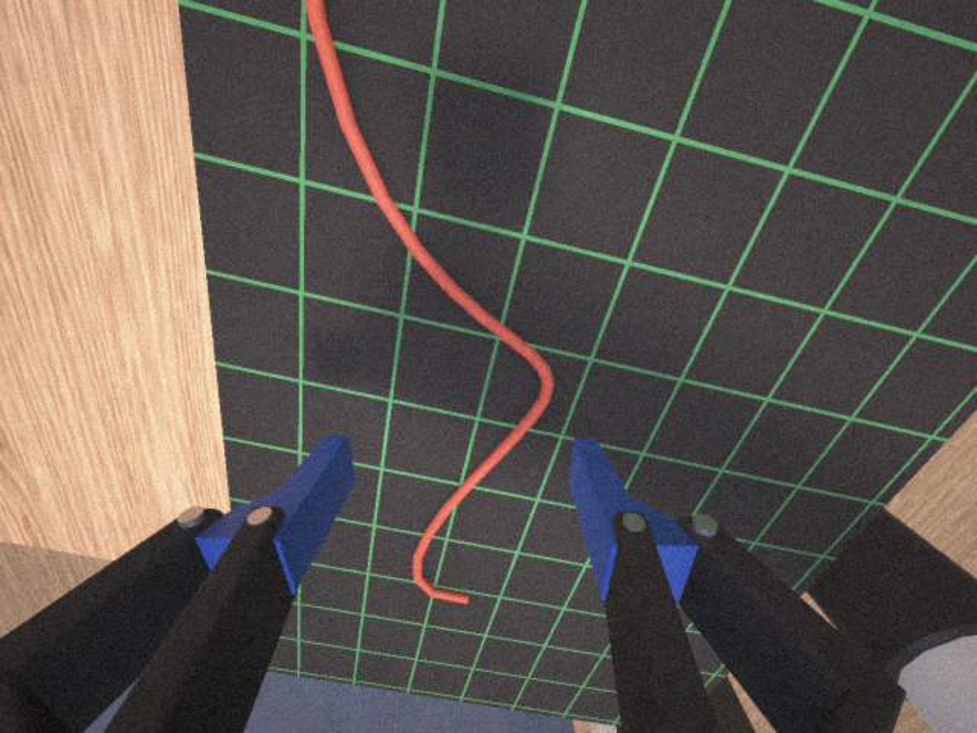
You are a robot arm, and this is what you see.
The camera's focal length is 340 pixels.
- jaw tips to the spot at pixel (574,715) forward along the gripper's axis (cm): 5.9
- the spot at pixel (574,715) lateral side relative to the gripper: right
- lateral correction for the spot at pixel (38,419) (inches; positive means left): 9.1
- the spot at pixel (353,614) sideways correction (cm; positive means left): 8.6
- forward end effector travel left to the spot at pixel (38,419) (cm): 6.4
